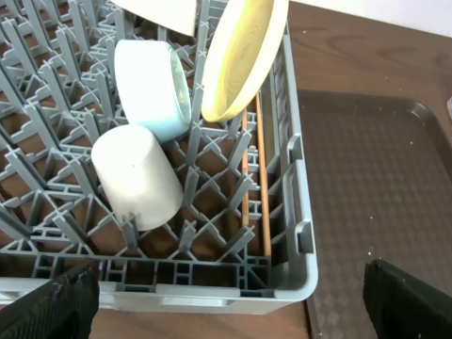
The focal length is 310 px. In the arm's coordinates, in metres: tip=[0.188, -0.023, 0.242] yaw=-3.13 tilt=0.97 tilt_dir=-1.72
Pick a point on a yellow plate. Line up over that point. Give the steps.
Yellow plate: pixel (247, 40)
Where the gripper would land: (171, 317)
Gap right in the image ≈ 0.054 m
Gap up in the image ≈ 0.290 m
Image right, in the arm's axes = (cos(yaw), sin(yaw)) = (cos(-3.13), sin(-3.13)) = (-1.000, -0.012)
Image up, in the arm's axes = (-sin(yaw), cos(yaw)) = (0.012, -1.000)
Move = gap right × image right + gap up × image up = 0.054 × (-1.000, -0.012) + 0.290 × (0.012, -1.000) = (-0.051, -0.291) m
Target = tip + move = (0.188, -0.023) + (-0.051, -0.291) = (0.137, -0.314) m
Length of the move = √((-0.051)² + (-0.291)²) = 0.295 m
Lined up before the move (within 0.02 m)? 0.295 ≥ 0.02, so no
